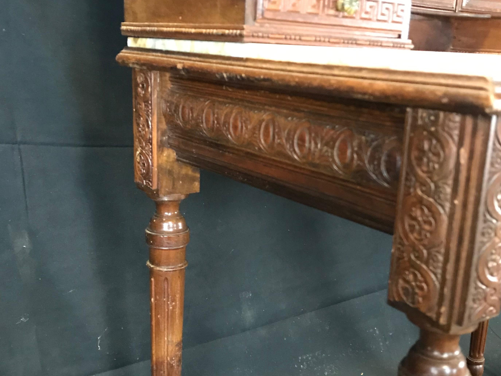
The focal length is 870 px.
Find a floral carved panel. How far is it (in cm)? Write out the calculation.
Location: (287, 138)
Edge pixels: (161, 107), (398, 164)
Size in pixels = sqrt((398 - 161)^2 + (164 - 107)^2) = 244 px
True size: about 25.3 cm
Depth = focal length * true size / size in pixels = 870 * 25.3 / 244 = 90.2 cm
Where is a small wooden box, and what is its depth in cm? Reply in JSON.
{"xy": [265, 5], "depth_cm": 96.9}
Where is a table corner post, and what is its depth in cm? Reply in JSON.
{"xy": [163, 260], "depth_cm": 119.7}
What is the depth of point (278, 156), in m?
0.931
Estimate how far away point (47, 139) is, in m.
1.401
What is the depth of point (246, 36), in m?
0.956
